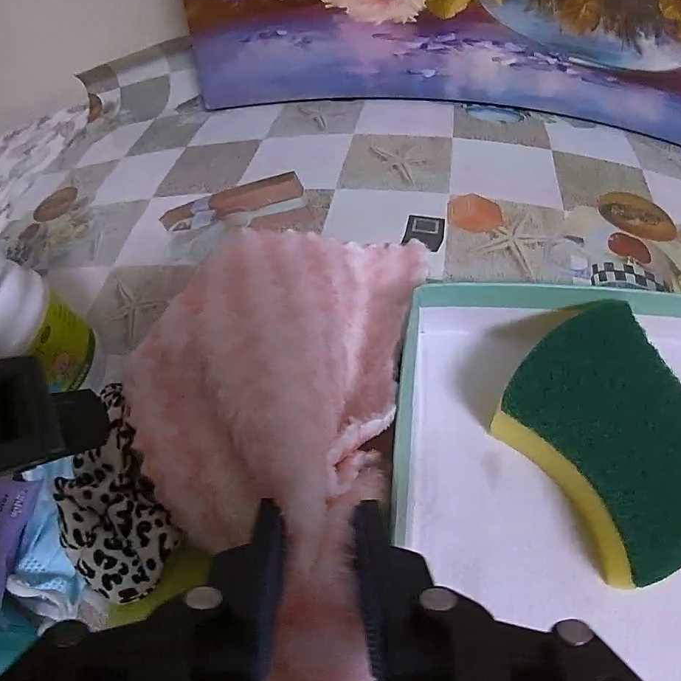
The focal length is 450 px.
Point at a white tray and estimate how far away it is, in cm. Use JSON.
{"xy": [471, 507], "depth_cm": 15.7}
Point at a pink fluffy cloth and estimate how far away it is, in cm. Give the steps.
Location: (258, 387)
Edge pixels: (142, 466), (383, 496)
Apparent size = sqrt((383 - 142)^2 + (496 - 466)^2) = 243 px
True size: about 8.0 cm
Depth = focal length * true size / apparent size = 450 * 8.0 / 243 = 14.8 cm
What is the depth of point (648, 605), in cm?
12.3
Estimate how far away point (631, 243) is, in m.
0.192
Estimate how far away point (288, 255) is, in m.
0.176
